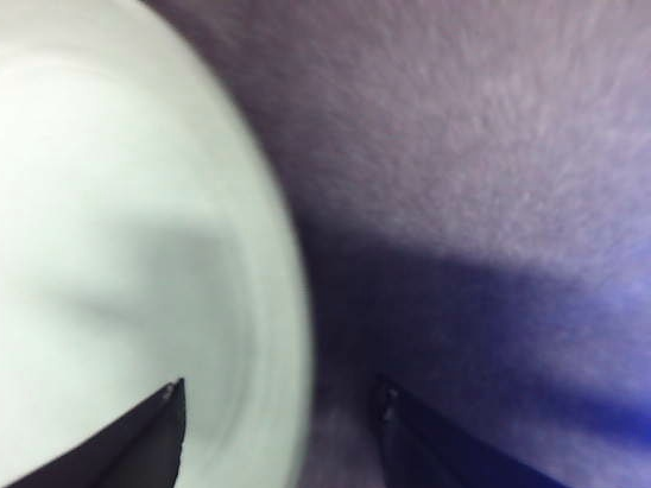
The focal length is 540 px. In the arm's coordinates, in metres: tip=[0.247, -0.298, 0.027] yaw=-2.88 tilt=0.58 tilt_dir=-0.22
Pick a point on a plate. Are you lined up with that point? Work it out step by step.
Plate: at (95, 240)
Spot straight below the gripper: (297, 385)
Offset right in the picture ≈ -0.068 m
Offset up in the picture ≈ 0.038 m
Picture right, in the arm's axes = (cos(yaw), sin(yaw)) = (cos(-2.88), sin(-2.88)) = (-0.966, -0.259)
Picture up, in the arm's axes = (-sin(yaw), cos(yaw)) = (0.259, -0.966)
Move = offset right * picture right + offset up * picture up = -0.068 * (-0.966, -0.259) + 0.038 * (0.259, -0.966) = (0.076, -0.019) m
Target = tip + move = (0.247, -0.298) + (0.076, -0.019) = (0.323, -0.317) m
Length of the move = sqrt(0.076^2 + (-0.019)^2) = 0.078 m
Lined up (within 0.02 m)? 0.078 >= 0.02, so no
